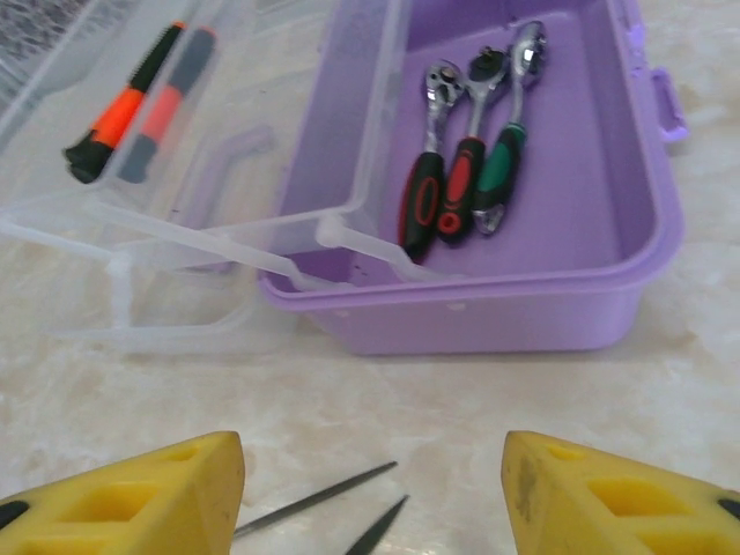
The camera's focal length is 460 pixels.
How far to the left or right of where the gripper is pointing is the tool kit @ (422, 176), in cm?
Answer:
Right by 2.9 centimetres.
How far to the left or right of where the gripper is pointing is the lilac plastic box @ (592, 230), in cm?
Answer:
Right by 10.8 centimetres.
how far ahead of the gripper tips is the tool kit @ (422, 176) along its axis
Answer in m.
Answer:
Around 0.186 metres.
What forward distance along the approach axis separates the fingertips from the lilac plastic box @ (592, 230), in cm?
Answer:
Around 14.1 centimetres.
